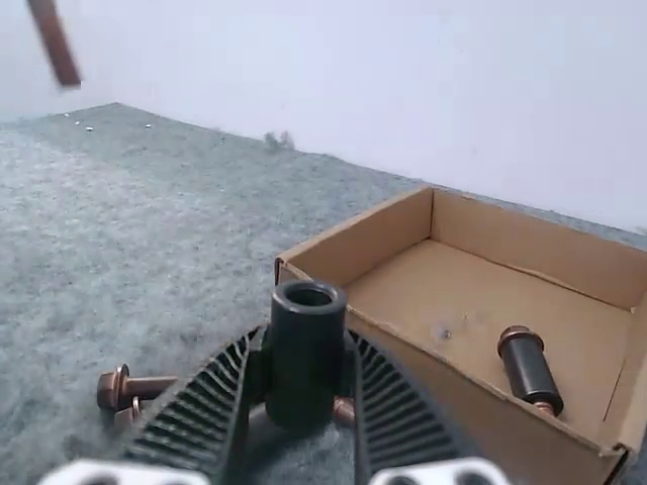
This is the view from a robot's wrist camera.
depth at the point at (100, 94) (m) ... 0.735
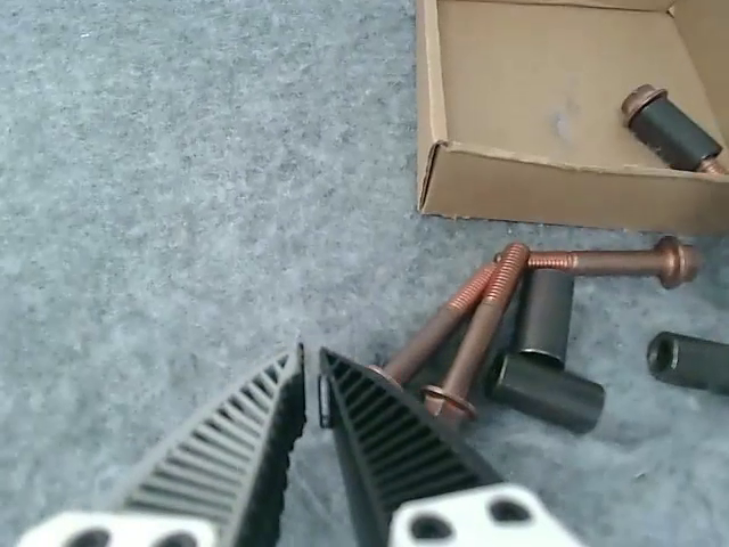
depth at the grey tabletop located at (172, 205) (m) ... 0.211
